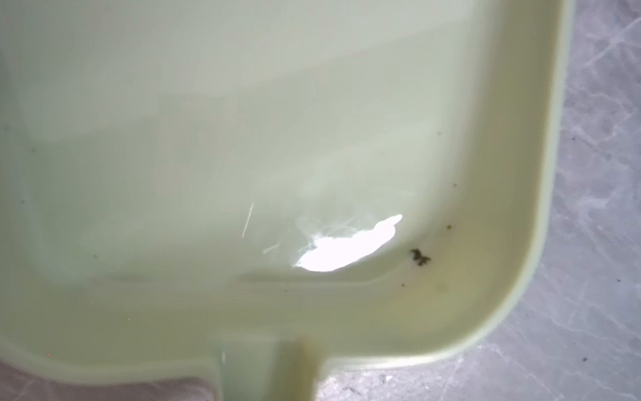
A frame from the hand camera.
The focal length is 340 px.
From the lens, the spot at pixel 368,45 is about 114 mm away.
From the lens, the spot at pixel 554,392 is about 153 mm away.
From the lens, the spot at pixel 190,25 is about 102 mm away.
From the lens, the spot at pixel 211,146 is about 102 mm away.
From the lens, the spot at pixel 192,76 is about 102 mm away.
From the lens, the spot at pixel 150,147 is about 100 mm away.
